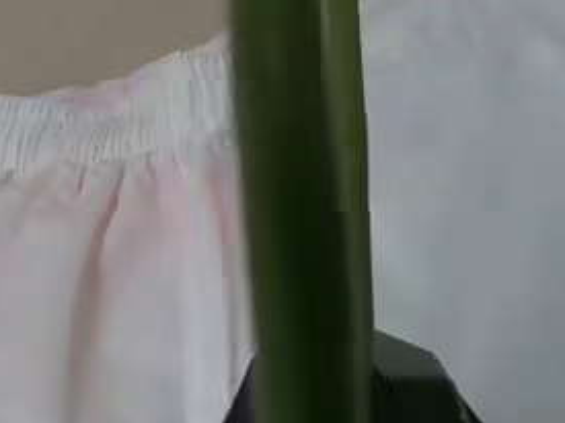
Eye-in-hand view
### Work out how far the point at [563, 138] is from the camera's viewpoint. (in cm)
19.6 cm.

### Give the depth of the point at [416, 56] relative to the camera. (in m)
0.222 m.

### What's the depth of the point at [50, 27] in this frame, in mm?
312 mm.

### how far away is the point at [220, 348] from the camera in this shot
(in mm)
205 mm.

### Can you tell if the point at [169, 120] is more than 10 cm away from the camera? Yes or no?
Yes.

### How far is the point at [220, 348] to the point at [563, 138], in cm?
9.7 cm.

